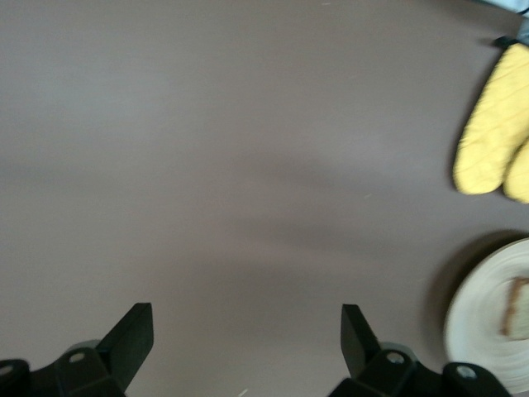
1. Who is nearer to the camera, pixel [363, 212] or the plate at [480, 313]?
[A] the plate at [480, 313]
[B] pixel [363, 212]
B
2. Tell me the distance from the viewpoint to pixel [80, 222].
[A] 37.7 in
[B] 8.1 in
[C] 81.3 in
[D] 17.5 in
D
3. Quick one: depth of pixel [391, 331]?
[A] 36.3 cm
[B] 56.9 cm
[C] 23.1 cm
B
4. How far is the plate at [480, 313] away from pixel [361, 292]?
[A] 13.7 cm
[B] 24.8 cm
B
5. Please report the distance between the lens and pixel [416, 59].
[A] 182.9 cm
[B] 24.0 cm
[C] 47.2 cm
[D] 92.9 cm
C
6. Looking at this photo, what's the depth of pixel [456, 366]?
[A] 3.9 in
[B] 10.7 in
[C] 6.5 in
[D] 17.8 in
A
